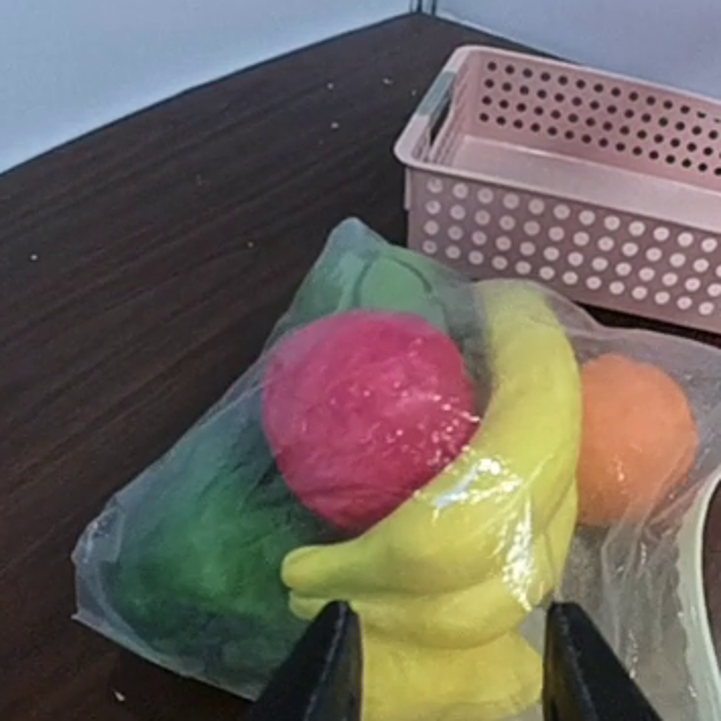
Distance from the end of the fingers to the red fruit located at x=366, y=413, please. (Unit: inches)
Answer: 4 inches
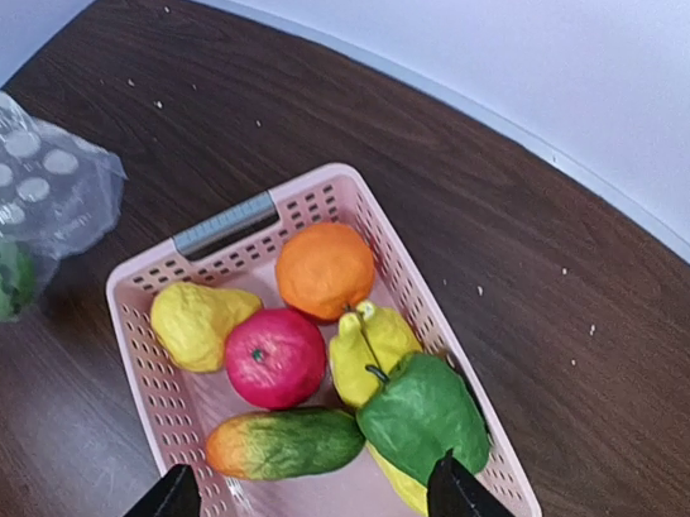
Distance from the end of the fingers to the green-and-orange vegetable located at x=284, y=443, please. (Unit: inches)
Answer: 7 inches
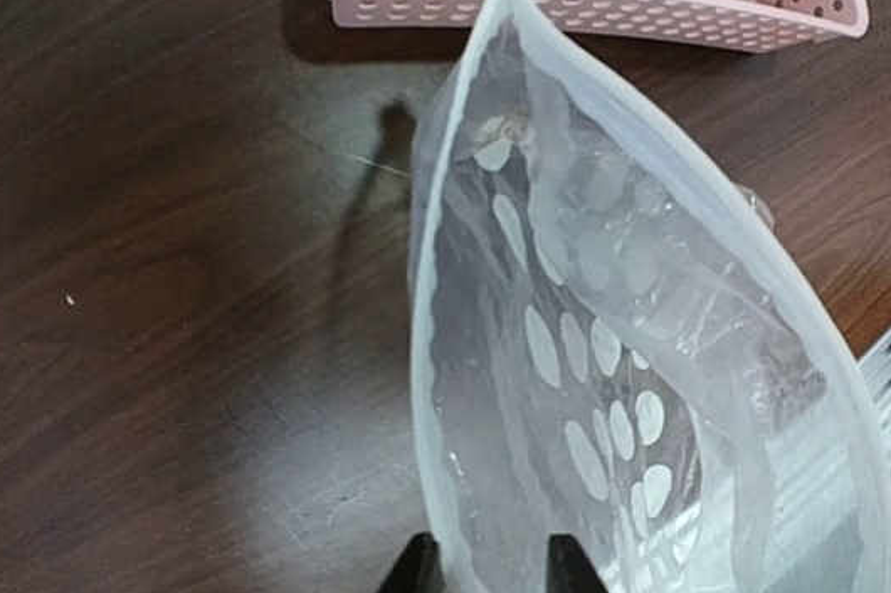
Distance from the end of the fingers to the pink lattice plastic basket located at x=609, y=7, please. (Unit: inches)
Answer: 9 inches
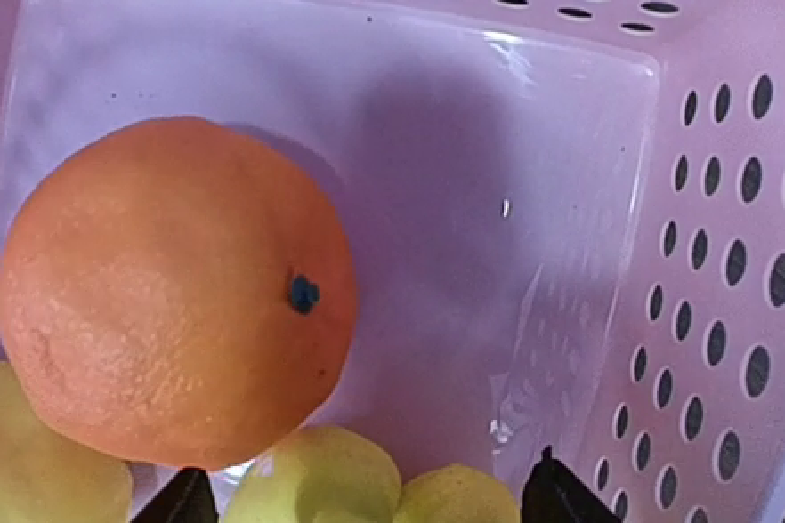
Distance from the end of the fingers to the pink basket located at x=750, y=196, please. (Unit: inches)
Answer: 3 inches
